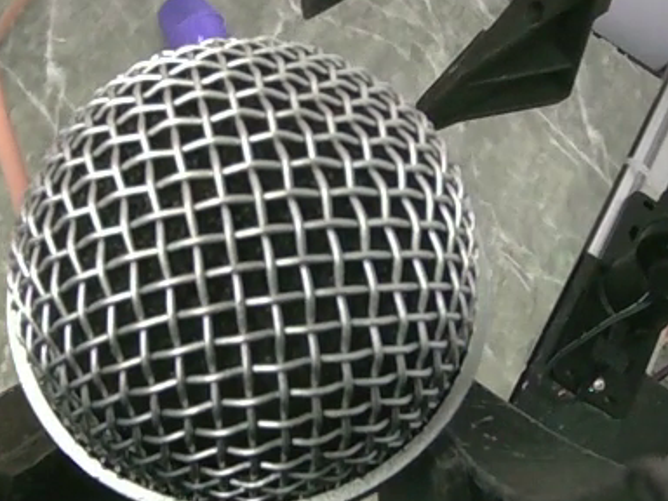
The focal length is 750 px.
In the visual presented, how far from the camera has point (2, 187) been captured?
0.534 meters

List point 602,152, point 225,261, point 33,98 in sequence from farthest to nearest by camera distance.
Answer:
point 602,152
point 33,98
point 225,261

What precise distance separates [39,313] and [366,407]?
0.038m

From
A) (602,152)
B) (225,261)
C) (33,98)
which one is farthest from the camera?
(602,152)

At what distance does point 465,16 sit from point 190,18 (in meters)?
0.275

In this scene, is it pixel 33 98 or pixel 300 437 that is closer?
pixel 300 437

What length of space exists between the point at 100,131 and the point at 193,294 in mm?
23

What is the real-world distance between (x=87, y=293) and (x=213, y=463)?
23 millimetres

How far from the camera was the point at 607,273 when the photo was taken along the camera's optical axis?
61.1cm

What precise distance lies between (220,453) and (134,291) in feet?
0.061

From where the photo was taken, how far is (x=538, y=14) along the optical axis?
0.300 meters

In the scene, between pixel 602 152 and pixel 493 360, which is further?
pixel 602 152

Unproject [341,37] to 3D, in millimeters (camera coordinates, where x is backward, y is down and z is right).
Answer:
(-662, -189, 6)

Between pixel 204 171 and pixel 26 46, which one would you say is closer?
pixel 204 171

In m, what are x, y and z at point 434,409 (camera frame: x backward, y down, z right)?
(-0.090, 0.019, 0.012)

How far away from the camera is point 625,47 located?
0.790 metres

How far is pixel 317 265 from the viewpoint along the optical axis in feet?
0.256

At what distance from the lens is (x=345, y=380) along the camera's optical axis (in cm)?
7.9

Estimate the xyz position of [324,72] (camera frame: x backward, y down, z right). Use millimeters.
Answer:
(-88, -21, -1)

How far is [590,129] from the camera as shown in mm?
695

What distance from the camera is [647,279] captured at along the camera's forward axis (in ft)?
1.787

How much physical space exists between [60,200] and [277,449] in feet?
0.120

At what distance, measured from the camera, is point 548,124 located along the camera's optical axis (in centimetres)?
68.5
